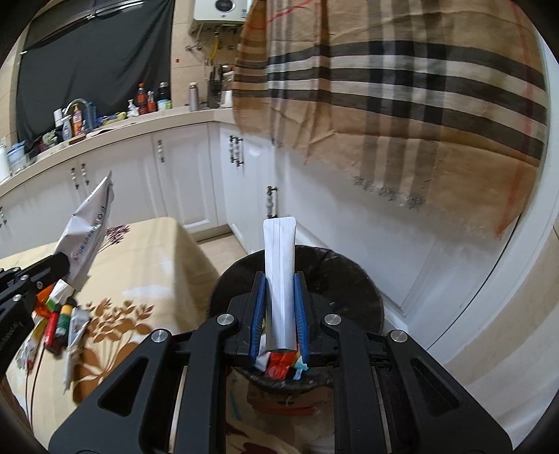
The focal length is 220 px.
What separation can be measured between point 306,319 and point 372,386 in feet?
0.133

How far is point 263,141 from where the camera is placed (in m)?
0.624

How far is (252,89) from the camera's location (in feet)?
1.499

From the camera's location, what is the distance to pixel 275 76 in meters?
0.382

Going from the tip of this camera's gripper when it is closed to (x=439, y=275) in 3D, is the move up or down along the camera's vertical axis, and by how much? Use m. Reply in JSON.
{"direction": "down", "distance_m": 0.038}

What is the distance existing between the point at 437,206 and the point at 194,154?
108.4 cm

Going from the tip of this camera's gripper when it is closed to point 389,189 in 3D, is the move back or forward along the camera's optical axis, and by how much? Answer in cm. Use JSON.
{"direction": "forward", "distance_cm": 12.3}

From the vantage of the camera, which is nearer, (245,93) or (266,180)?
(245,93)

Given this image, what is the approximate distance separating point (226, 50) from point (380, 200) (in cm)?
160.5

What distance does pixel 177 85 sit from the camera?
1.176 m

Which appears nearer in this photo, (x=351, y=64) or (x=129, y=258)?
(x=351, y=64)

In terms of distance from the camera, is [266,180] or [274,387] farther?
[266,180]

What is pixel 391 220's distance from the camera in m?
0.313

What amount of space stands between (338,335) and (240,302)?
46 mm

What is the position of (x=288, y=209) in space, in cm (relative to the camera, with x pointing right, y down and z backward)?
(2.2, -4.5, -60.0)

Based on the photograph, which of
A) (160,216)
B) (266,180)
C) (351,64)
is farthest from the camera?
(160,216)

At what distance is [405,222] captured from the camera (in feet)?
0.951

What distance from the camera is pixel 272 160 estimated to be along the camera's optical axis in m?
0.601

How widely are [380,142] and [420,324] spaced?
0.308 metres

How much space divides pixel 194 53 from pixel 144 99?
1.629 ft

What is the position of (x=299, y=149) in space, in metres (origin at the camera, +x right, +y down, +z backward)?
(0.034, -0.135, -0.370)

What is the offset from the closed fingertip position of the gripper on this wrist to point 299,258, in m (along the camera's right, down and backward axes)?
(0.036, 0.031, -0.294)

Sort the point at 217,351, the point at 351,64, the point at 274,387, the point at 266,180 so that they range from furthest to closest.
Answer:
the point at 266,180 > the point at 351,64 > the point at 274,387 > the point at 217,351

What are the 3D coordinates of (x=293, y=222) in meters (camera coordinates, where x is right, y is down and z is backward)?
(0.009, -0.002, -0.154)

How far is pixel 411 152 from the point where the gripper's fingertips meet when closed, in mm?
210

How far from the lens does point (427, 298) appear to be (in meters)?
0.274

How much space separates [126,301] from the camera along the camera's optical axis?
199 millimetres
